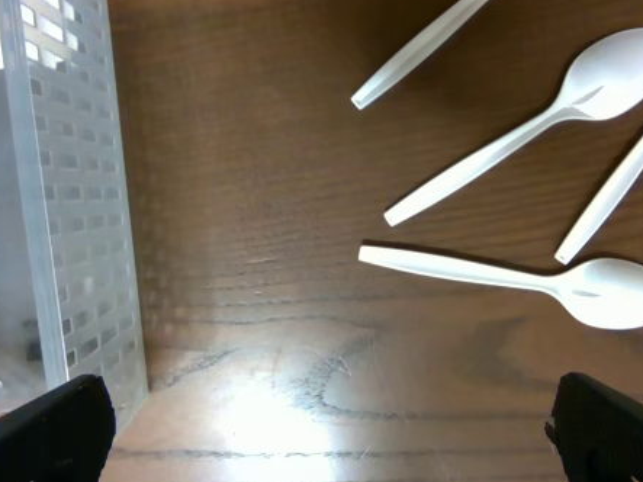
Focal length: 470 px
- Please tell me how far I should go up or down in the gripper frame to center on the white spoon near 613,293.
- Down 2.2 inches
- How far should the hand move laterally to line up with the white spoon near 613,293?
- Right 5.9 inches
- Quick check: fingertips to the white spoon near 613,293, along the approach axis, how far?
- About 5.5 inches
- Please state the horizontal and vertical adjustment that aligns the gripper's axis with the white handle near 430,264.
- Right 2.2 inches, then down 1.8 inches
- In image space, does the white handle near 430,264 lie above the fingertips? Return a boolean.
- True
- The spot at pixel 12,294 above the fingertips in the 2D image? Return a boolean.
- True
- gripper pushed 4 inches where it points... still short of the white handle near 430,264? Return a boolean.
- True
